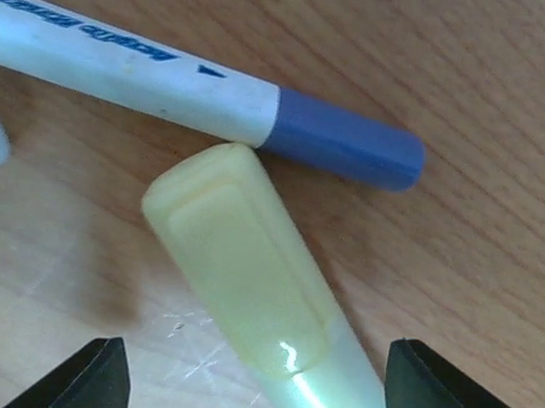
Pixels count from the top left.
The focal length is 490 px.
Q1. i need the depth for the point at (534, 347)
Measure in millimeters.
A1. 123 mm

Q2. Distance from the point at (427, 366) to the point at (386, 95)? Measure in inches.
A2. 2.1 in

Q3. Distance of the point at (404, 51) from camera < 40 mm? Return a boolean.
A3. False

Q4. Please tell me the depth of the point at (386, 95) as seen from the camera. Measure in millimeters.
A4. 100 mm

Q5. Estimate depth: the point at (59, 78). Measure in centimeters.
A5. 8.2 cm

